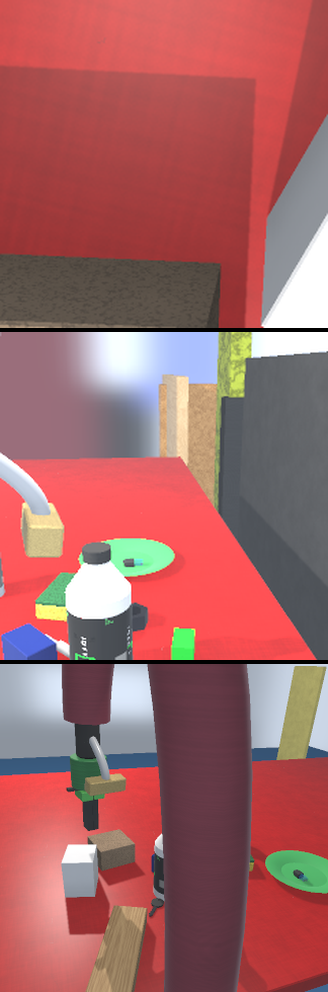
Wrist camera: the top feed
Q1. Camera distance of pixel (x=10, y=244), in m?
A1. 0.228 m

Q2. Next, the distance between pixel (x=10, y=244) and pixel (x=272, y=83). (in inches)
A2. 3.7 in

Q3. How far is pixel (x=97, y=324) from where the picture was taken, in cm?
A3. 17.7 cm

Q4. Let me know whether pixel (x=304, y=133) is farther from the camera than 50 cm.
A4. no

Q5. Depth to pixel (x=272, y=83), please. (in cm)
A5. 20.5 cm

